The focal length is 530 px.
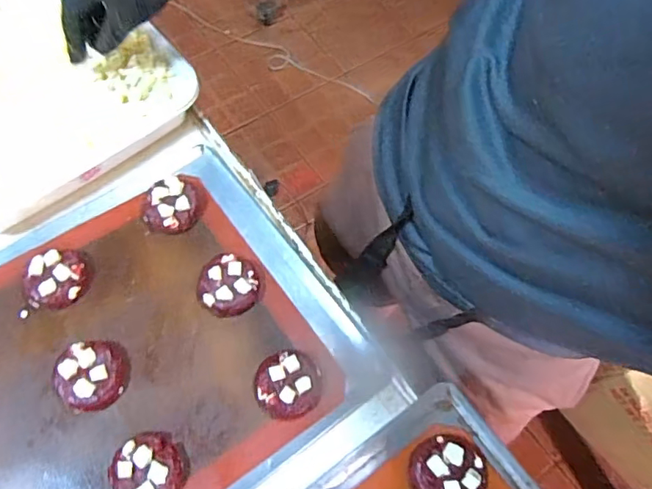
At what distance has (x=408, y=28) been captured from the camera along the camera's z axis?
190.6 centimetres

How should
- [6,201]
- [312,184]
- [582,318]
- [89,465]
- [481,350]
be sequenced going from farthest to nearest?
[312,184], [481,350], [6,201], [89,465], [582,318]

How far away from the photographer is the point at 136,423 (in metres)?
0.460

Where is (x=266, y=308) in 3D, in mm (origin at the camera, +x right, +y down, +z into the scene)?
(-62, 65, 534)

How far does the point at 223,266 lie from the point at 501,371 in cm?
31.5

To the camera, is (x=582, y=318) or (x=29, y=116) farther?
(x=29, y=116)

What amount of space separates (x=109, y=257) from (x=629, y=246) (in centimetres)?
44.2

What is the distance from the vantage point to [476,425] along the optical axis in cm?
50.5

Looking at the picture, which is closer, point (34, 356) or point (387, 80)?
point (34, 356)

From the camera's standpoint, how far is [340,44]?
1.853 metres

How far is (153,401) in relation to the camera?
475 mm

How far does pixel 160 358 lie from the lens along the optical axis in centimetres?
49.7

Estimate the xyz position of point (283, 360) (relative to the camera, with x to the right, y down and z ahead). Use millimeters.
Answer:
(-40, 108, 485)

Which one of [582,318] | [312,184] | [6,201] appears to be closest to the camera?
[582,318]

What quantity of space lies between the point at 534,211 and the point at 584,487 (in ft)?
4.048

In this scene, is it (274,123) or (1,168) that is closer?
(1,168)

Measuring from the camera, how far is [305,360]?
1.603 ft

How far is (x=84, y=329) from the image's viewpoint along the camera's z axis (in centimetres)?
49.1

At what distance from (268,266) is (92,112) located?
24.8 cm

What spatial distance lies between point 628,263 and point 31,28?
0.661 m

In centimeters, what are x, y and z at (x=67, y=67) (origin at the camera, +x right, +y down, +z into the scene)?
(-29.1, -20.0, 56.8)

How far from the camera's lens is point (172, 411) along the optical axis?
47.5cm

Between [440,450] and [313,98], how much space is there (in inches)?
52.85
